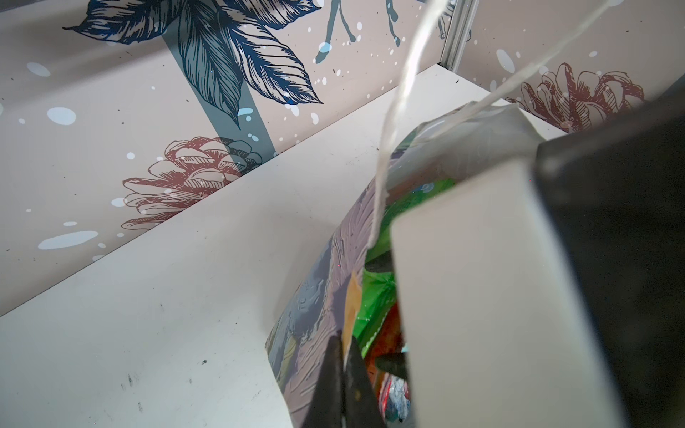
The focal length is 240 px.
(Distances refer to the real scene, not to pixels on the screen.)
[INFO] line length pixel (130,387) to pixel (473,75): 95.3 centimeters.
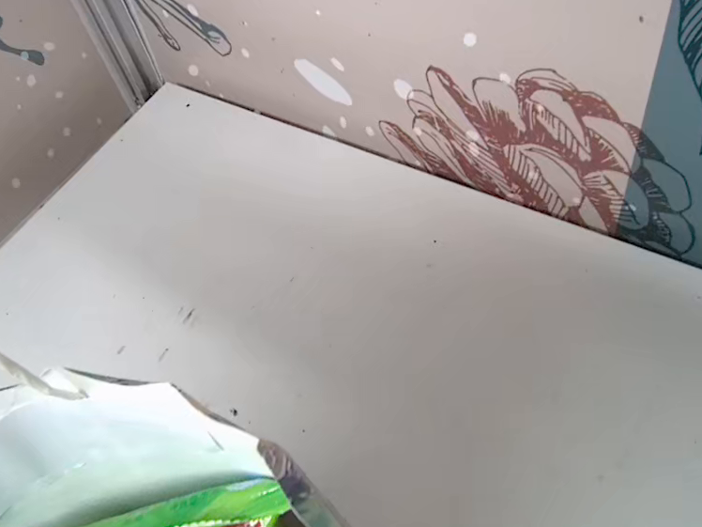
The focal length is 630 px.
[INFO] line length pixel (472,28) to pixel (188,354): 31.9 centimeters.
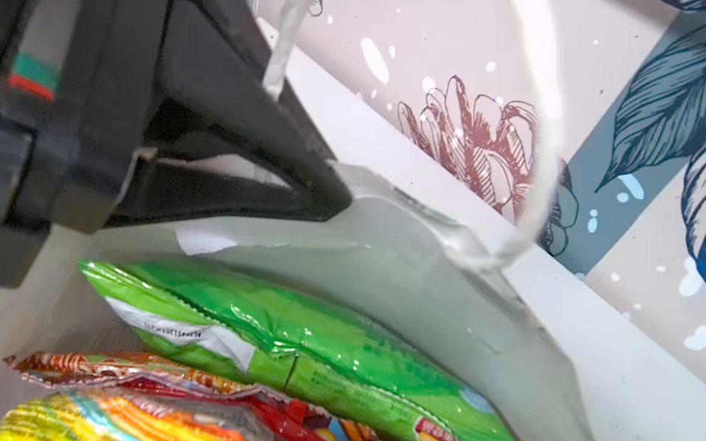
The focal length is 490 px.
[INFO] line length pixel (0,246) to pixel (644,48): 56.2 centimeters.
